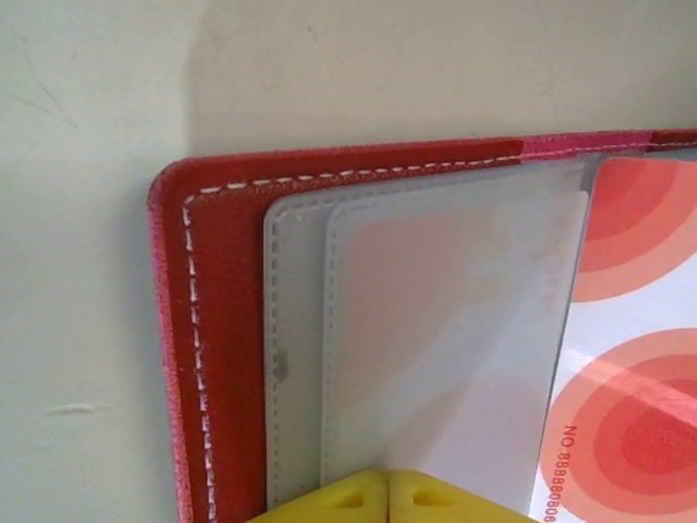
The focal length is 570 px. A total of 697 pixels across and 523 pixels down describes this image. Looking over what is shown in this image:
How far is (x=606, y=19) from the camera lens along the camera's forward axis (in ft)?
0.316

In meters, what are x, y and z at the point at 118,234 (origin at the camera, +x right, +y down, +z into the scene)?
(-0.025, -0.003, 0.062)

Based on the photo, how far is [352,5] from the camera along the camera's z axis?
69 mm

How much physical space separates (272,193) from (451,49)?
1.35 inches

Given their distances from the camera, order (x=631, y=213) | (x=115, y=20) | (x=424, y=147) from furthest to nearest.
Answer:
(x=631, y=213) → (x=424, y=147) → (x=115, y=20)

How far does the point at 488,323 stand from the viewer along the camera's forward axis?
0.094 metres

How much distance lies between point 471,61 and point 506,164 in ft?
0.053

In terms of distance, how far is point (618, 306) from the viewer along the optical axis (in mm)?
106

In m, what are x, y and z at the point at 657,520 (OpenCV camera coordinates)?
(0.072, 0.060, 0.124)

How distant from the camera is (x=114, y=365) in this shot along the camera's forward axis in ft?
0.218

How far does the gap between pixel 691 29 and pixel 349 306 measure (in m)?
0.094

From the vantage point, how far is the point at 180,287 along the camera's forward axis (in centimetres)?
6.4

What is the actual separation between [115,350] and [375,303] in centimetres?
3.4

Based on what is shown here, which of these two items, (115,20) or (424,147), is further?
(424,147)

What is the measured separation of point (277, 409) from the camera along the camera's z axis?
0.245 feet

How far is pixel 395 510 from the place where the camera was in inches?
2.92

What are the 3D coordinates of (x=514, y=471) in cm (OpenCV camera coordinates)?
(3.4, 4.4, 11.4)

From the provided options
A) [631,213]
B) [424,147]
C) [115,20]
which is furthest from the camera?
[631,213]

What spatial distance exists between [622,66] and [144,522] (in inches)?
4.29

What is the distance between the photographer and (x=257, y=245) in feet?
0.221

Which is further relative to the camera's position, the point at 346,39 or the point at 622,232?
the point at 622,232

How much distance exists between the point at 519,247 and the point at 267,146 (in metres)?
0.046

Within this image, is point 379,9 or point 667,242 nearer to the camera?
point 379,9
